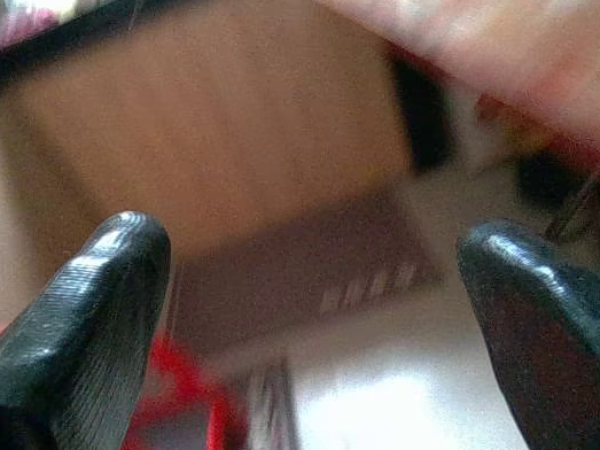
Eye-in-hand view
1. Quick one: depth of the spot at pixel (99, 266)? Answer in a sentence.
In this image, the depth of the spot at pixel (99, 266) is roughly 7 cm.
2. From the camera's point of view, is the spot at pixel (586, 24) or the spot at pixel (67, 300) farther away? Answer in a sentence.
Of the spot at pixel (67, 300) and the spot at pixel (586, 24), the more distant from the viewpoint is the spot at pixel (586, 24).
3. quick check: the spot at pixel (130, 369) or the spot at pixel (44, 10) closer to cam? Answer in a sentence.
From the camera's viewpoint, the closer of the spot at pixel (130, 369) and the spot at pixel (44, 10) is the spot at pixel (130, 369).
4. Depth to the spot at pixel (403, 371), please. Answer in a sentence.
The spot at pixel (403, 371) is at a depth of 97 cm.
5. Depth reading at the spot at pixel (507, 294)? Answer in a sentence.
The spot at pixel (507, 294) lies at roughly 8 cm from the camera.
